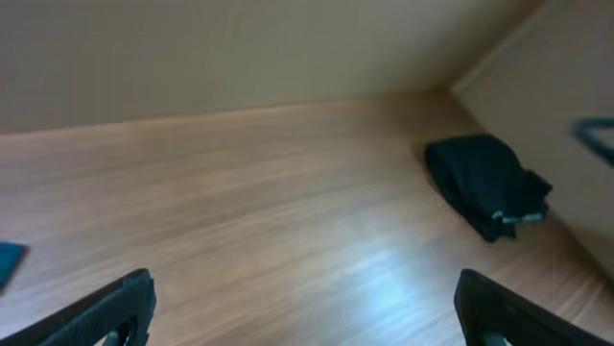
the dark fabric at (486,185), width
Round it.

roughly 0.23 metres

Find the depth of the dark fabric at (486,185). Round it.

Approximately 0.69 metres.

